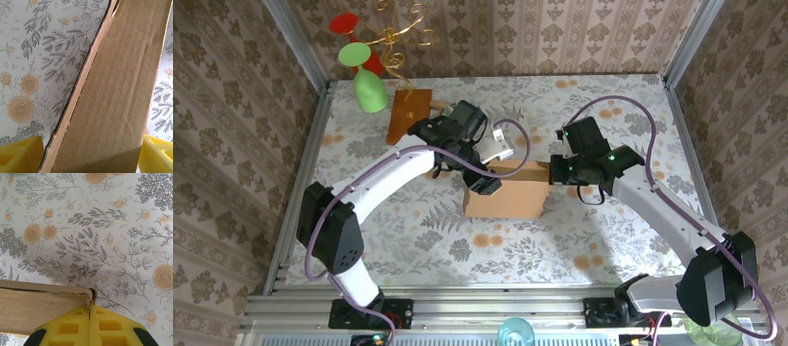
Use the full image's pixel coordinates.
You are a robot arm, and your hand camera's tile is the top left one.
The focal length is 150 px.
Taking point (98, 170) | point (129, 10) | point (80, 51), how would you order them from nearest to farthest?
point (98, 170)
point (129, 10)
point (80, 51)

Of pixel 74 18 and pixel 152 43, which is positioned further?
pixel 74 18

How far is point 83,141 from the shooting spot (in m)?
0.075

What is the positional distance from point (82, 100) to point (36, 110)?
0.178 meters

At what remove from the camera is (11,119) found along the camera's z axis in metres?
0.233

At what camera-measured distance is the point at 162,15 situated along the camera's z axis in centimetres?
9.8

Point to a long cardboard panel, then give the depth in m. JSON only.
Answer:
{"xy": [116, 92], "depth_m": 0.083}

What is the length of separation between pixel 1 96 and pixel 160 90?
26.4 cm

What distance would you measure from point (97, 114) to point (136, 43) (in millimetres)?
49

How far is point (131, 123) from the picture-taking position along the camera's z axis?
7.9 cm

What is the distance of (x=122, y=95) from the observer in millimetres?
82

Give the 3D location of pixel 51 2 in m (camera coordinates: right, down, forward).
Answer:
(-0.060, -0.142, 0.252)

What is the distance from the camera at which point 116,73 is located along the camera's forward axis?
0.280 ft

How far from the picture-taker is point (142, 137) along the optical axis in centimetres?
7.8

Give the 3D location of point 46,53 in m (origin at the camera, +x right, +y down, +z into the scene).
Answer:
(-0.065, -0.055, 0.245)

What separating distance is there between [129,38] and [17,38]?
8.29 inches

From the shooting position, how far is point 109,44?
0.293ft

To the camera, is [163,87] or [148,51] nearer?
[148,51]
